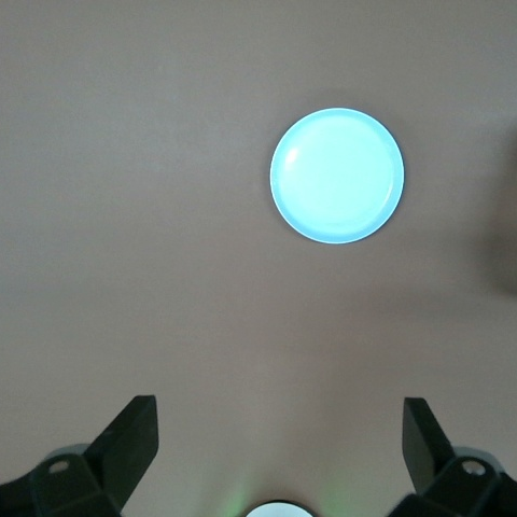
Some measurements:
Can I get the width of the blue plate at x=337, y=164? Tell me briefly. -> It measures about 18.5 cm.
